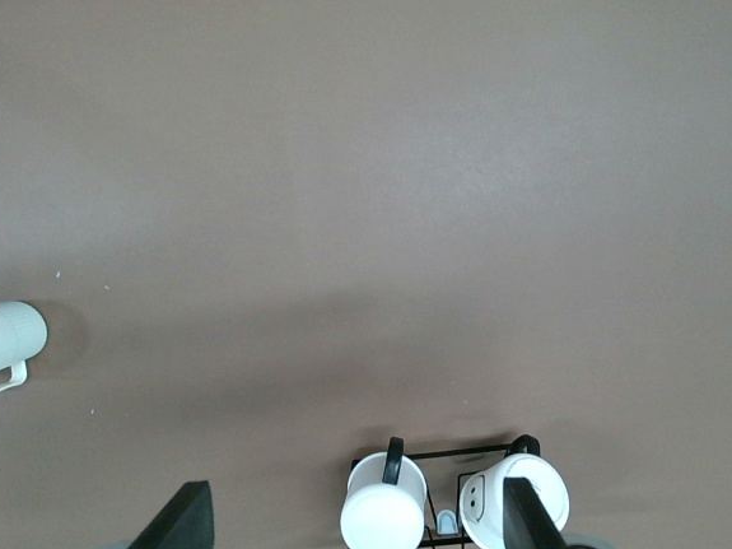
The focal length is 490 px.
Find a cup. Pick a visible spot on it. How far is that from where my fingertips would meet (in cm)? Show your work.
Where the fingertips would meet: pixel (359, 487), depth: about 16.4 cm
Cup: pixel (9, 339), depth: about 57.3 cm
Ahead = object depth - fingertip depth = 57.3 - 16.4 = 40.9 cm
Right of the fingertips: about -43.8 cm
Down from the fingertips: about -2.2 cm
Total distance = sqrt(ahead^2 + right^2 + down^2) = sqrt(40.9^2 + (-43.8)^2 + (-2.2)^2) = 60.0 cm
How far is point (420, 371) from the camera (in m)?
0.632
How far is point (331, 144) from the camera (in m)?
0.584
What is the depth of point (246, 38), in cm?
56.5
